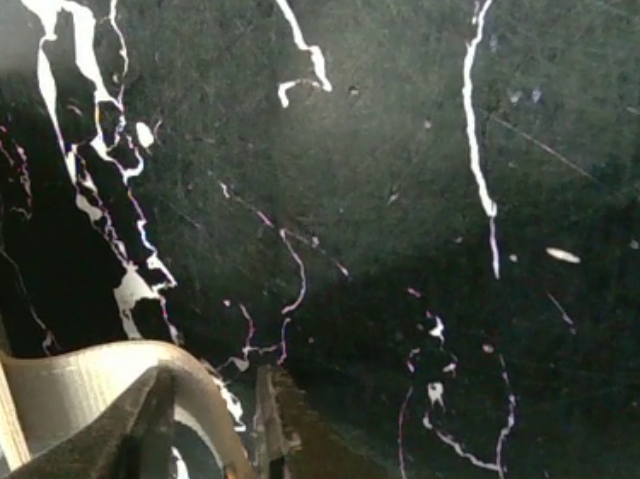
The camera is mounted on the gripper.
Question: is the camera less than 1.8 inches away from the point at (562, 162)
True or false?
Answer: false

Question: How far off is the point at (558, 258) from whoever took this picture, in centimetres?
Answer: 11.0 centimetres

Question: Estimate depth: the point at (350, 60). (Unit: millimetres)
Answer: 114 millimetres

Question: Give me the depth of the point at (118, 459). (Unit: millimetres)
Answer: 94 millimetres

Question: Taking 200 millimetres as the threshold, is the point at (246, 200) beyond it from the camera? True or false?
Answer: false

